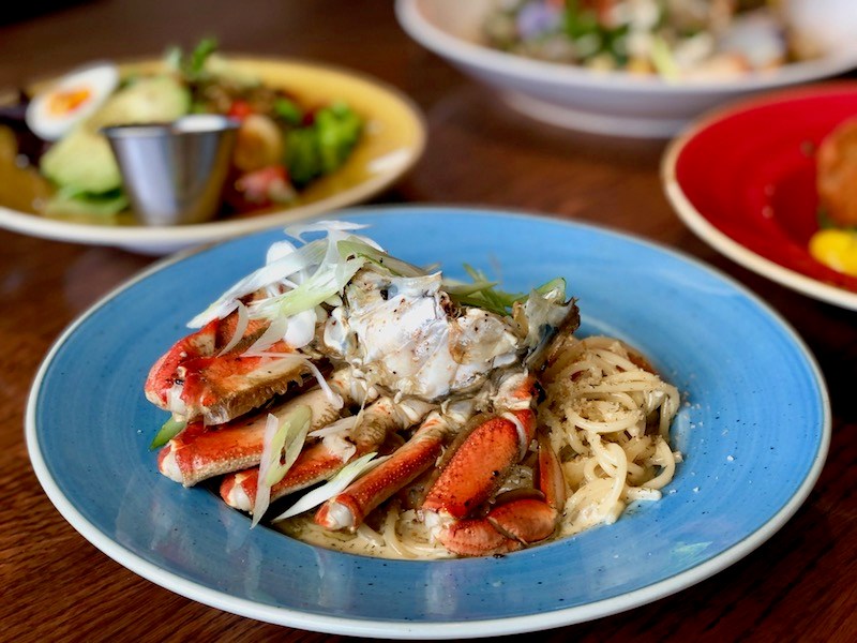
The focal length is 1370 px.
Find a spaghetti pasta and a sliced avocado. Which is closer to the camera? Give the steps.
Spaghetti pasta: at (584, 436), depth ≈ 48.5 cm
Sliced avocado: at (92, 146), depth ≈ 71.6 cm
Compare the depths: 48.5 < 71.6
Closer to the camera: spaghetti pasta
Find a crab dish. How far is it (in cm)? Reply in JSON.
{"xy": [385, 402], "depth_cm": 47.7}
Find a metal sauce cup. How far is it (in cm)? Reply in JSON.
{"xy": [175, 166], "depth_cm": 65.1}
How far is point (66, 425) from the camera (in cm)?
45.5
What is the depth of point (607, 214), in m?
0.686
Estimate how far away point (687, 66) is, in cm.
83.1
